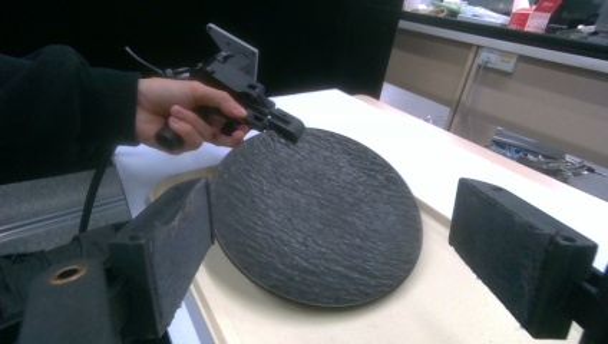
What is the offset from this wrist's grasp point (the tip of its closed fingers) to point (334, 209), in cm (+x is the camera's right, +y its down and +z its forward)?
(2.3, 3.2, 20.2)

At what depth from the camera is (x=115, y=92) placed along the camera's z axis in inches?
12.16

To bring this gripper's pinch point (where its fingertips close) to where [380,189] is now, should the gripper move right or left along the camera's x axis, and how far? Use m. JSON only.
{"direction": "right", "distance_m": 0.077}

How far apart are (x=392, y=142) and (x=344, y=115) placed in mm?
122

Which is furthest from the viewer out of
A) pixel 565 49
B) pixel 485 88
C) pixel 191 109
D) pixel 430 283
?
pixel 485 88

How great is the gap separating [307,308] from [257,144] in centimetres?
19.3

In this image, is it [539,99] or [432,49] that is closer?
[539,99]

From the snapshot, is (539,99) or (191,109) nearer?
(191,109)

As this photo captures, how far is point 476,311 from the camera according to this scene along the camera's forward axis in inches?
10.25

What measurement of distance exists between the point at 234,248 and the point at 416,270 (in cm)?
16.9

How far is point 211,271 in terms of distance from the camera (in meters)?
0.266

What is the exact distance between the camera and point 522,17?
1.178 metres

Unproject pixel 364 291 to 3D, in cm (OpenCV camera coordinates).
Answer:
(5.0, 9.8, 25.5)

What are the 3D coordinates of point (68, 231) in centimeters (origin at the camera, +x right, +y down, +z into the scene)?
(-86.8, 22.1, 114.0)

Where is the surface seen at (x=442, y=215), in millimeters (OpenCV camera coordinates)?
(157, 50, 351)

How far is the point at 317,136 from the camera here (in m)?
0.380

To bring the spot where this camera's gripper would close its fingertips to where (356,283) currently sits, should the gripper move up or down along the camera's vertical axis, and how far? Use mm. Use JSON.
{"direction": "down", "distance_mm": 86}

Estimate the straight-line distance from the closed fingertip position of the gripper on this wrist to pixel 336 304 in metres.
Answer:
0.163

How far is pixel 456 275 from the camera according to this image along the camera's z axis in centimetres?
29.0

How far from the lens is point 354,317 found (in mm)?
244

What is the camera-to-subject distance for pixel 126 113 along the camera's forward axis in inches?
12.40

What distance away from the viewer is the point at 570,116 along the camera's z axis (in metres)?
1.024

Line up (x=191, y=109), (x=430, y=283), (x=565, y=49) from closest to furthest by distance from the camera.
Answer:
(x=430, y=283) < (x=191, y=109) < (x=565, y=49)

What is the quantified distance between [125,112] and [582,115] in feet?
4.209

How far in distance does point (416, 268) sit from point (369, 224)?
60 mm

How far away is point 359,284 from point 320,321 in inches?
1.76

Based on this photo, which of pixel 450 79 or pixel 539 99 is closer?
pixel 539 99
